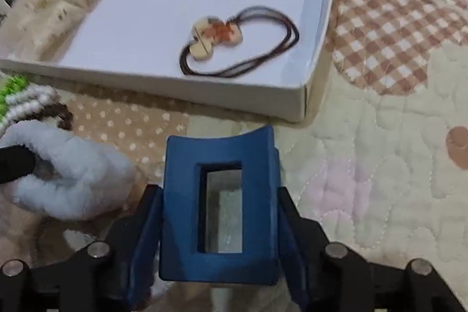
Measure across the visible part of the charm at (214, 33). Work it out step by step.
True size ≈ 3.7 cm
Edges: (188, 47), (236, 23)
Size in pixels = √((236 - 188)² + (47 - 23)²) = 54 px
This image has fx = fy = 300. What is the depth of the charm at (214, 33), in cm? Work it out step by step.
Distance = focal length · true size / size in pixels = 300 · 3.7 / 54 = 20.6 cm
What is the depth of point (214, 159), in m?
0.12
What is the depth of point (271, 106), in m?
0.15
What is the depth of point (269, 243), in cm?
9.3
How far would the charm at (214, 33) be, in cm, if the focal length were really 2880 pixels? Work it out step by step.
Distance = focal length · true size / size in pixels = 2880 · 3.7 / 54 = 197.3 cm
